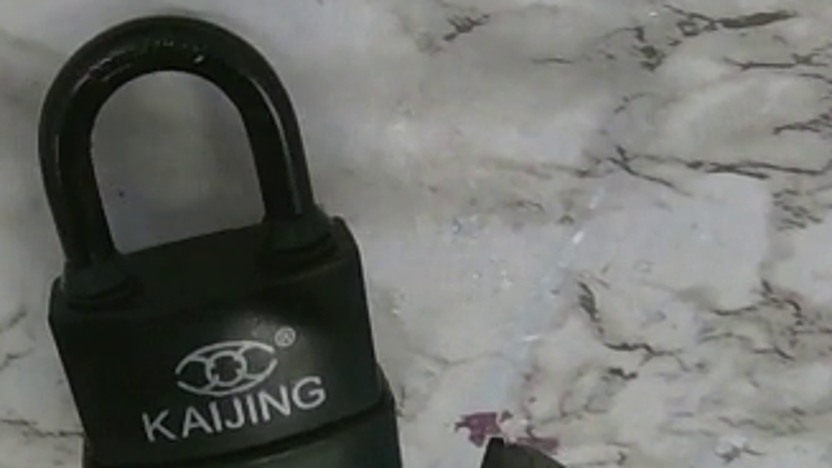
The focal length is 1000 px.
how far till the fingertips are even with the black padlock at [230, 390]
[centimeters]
1.9
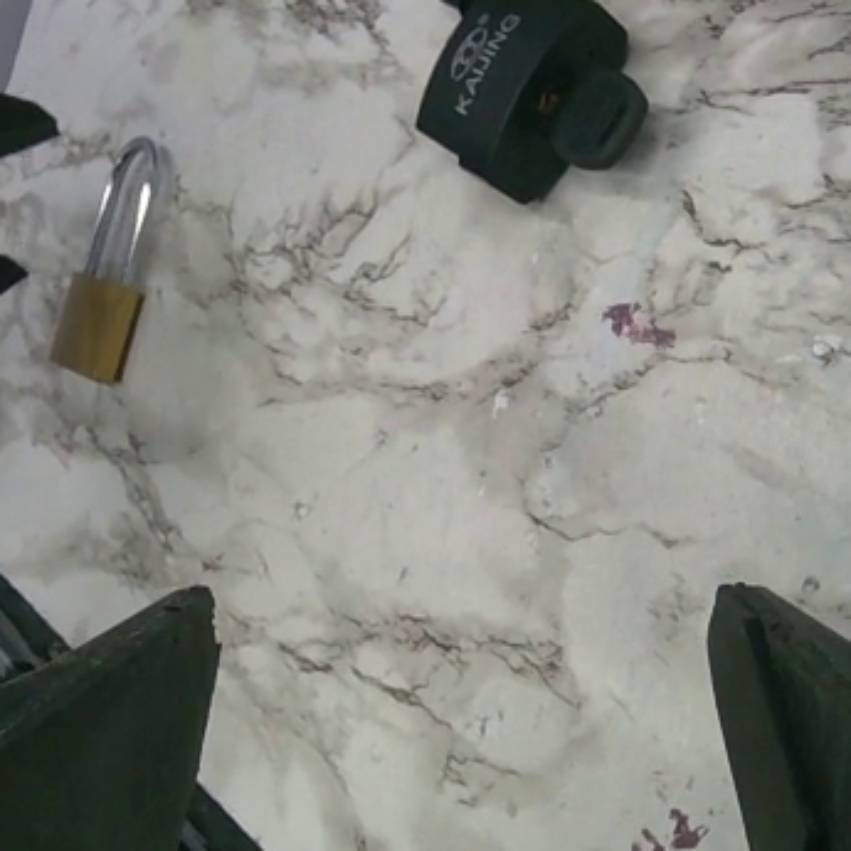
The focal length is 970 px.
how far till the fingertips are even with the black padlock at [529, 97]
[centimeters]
17.2
